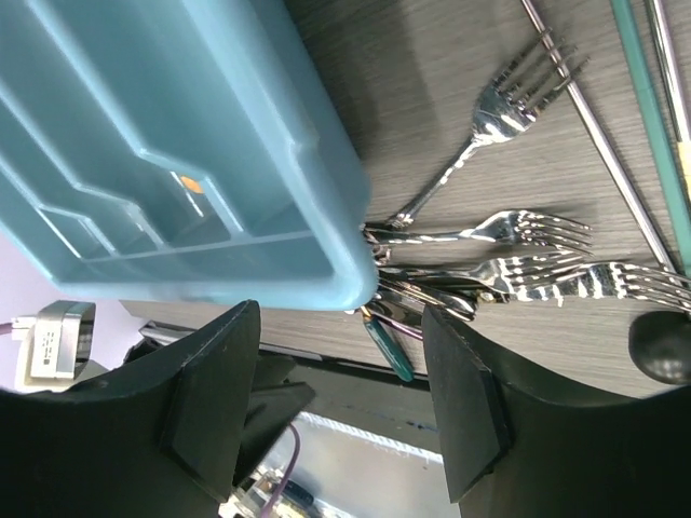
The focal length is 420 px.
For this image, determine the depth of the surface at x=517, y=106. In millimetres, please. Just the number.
194

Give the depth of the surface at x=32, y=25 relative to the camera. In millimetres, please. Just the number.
295

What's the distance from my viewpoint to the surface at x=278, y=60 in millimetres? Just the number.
144

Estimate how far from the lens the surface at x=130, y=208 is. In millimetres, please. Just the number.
355

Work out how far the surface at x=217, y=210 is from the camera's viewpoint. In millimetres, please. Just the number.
284

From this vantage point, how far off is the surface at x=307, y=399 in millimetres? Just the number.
294

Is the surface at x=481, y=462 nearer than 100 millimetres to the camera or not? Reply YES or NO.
YES

